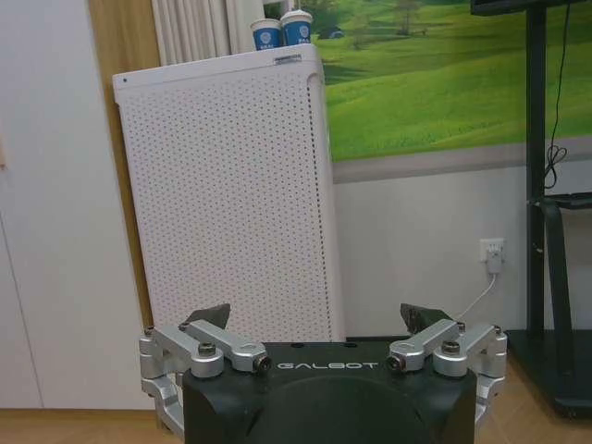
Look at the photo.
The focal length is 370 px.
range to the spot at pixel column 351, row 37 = 1.306 meters
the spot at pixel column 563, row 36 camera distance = 1.189 meters
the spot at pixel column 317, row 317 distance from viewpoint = 0.996 meters
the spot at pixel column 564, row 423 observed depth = 1.003 meters
